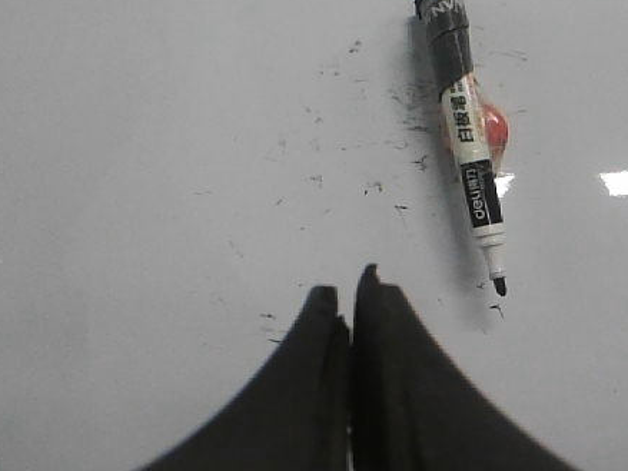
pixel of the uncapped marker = (471, 156)
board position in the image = (115, 80)
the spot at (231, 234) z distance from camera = 34cm
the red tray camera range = no red tray in view
